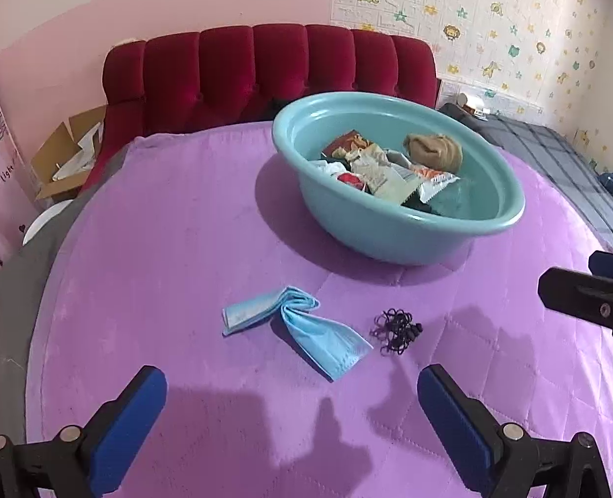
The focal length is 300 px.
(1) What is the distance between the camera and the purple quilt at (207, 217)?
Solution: Approx. 31.0 cm
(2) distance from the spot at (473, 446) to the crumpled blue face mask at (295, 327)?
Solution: Approx. 15.3 cm
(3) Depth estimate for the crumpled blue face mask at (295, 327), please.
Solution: Approx. 20.4 cm
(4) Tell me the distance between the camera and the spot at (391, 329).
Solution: Approx. 23.6 cm
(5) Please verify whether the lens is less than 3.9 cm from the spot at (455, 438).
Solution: No
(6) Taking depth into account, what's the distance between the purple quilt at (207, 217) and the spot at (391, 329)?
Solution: Approx. 21.5 cm
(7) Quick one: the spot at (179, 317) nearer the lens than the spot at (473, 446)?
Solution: No
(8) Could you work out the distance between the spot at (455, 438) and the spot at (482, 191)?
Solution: Approx. 31.4 cm
